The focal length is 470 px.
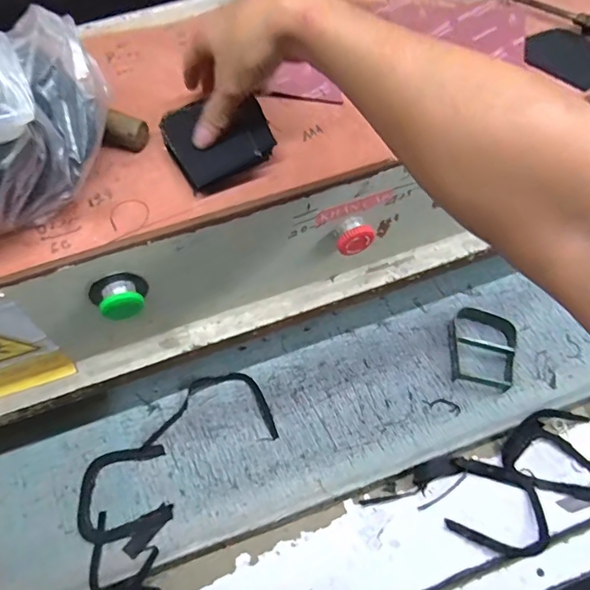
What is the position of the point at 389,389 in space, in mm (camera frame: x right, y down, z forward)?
(122, 124, 627)

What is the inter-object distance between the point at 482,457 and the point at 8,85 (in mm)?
633

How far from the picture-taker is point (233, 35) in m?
0.367

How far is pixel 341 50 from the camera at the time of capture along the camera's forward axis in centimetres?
32.4

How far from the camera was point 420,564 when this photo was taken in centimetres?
55.5

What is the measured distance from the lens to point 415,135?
1.031ft

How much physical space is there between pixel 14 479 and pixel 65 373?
0.178 meters

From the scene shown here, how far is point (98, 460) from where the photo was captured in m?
0.576

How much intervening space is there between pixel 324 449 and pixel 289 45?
443mm

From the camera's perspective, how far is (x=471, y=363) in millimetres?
645

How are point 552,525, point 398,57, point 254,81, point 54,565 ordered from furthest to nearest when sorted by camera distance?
point 552,525 > point 54,565 > point 254,81 > point 398,57

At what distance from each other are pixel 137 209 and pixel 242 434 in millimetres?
312

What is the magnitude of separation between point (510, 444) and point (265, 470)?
1.034ft

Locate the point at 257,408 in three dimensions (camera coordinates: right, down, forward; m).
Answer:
(-0.049, 0.148, 0.611)

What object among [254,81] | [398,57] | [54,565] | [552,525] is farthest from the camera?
[552,525]

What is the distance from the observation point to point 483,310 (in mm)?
660

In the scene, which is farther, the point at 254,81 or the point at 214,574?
the point at 214,574

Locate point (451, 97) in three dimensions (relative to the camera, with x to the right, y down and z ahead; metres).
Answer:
(0.091, -0.116, 0.289)

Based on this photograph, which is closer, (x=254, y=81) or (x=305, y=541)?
(x=254, y=81)

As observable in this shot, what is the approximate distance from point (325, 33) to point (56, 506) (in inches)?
22.53

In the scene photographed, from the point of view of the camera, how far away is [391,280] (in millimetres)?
584

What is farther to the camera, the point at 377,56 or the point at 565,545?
the point at 565,545

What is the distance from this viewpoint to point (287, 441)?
23.24 inches
